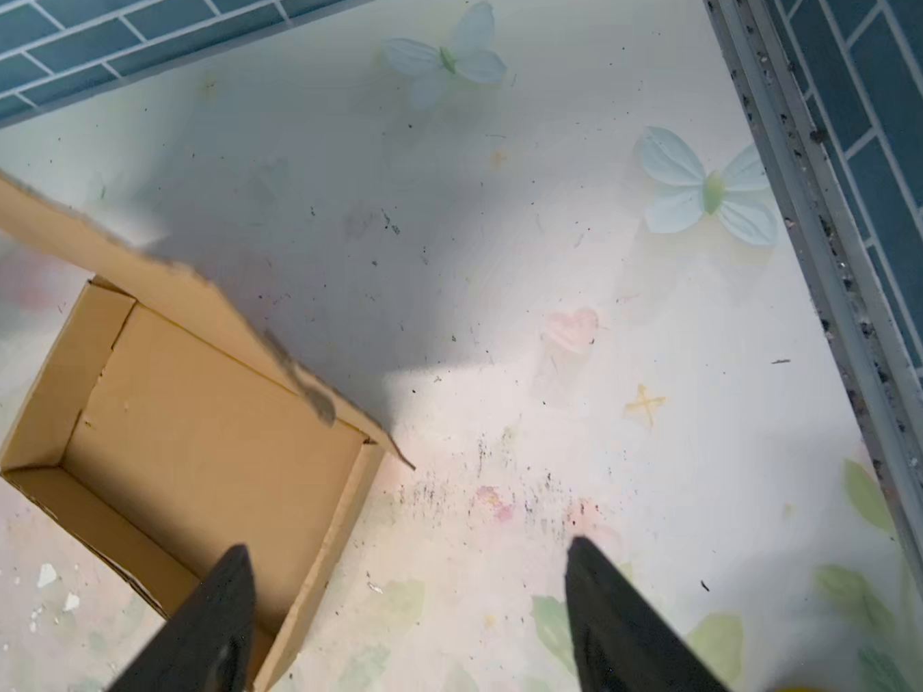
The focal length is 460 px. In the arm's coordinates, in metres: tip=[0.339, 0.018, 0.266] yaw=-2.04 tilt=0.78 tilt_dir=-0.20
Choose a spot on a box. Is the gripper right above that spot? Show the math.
Box: pixel (180, 442)
Spot straight below the gripper: (489, 477)
Offset right in the picture ≈ -0.262 m
Offset up in the picture ≈ 0.023 m
Picture right, in the arm's axes = (cos(yaw), sin(yaw)) = (cos(-2.04), sin(-2.04)) = (-0.452, -0.892)
Picture up, in the arm's axes = (-sin(yaw), cos(yaw)) = (0.892, -0.452)
Move = offset right * picture right + offset up * picture up = -0.262 * (-0.452, -0.892) + 0.023 * (0.892, -0.452) = (0.139, 0.223) m
New position = tip + move = (0.339, 0.018) + (0.139, 0.223) = (0.478, 0.241) m
Distance to move = sqrt(0.139^2 + 0.223^2) = 0.263 m
Lined up (within 0.02 m)? 0.263 >= 0.02, so no
